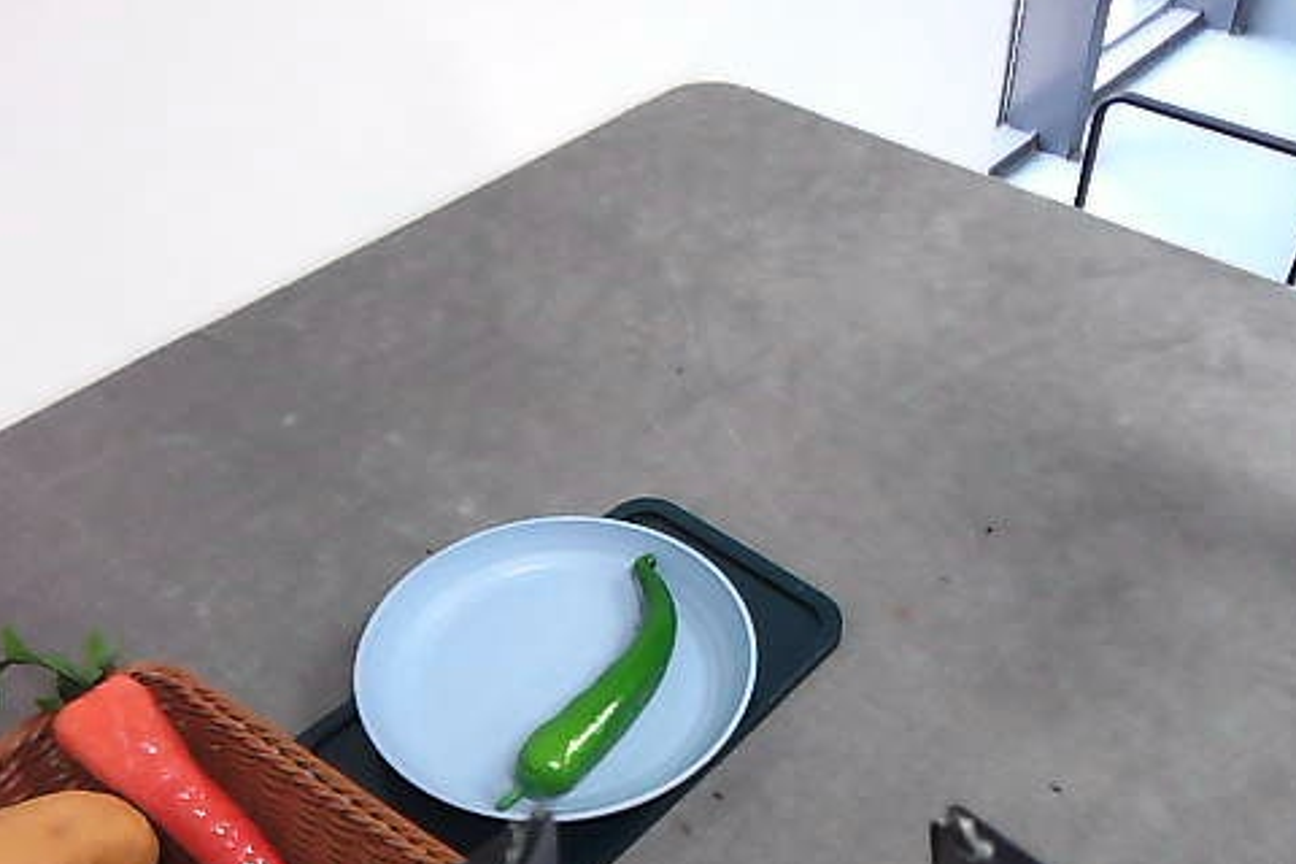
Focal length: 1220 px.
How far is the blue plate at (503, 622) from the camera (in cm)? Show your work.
True size ≈ 20.5 cm
Edges: (355, 668), (754, 668)
Size in pixels = 754 − 355 = 399 px
Depth = focal length × true size / size in pixels = 1220 × 20.5 / 399 = 62.7 cm
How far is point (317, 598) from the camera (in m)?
0.682
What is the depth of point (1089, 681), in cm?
65.5
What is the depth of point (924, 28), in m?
1.461
